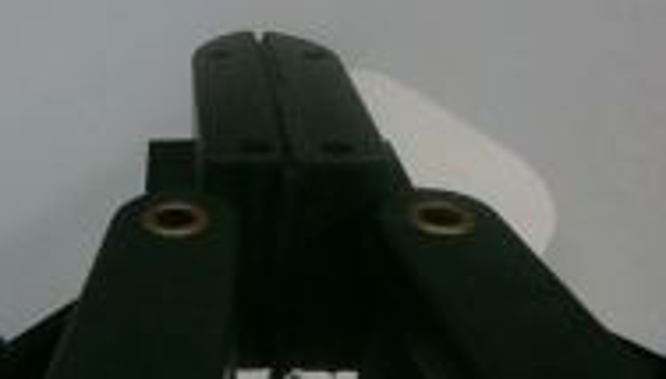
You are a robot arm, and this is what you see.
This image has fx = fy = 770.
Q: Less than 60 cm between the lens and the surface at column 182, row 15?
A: Yep.
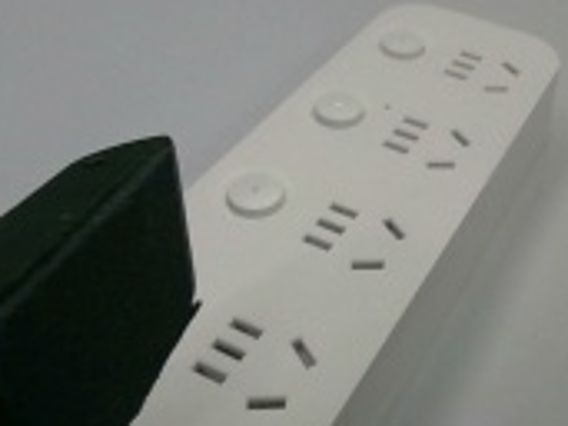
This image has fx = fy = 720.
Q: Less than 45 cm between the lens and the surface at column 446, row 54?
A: Yep.
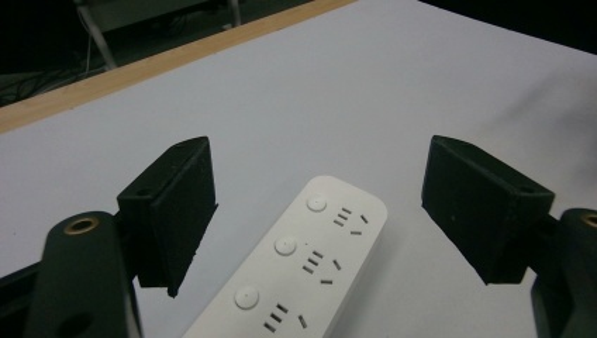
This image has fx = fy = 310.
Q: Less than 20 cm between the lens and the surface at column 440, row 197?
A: Yep.
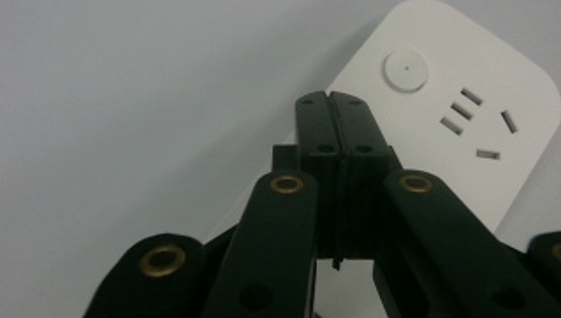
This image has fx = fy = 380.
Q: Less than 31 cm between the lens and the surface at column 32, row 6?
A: Yep.
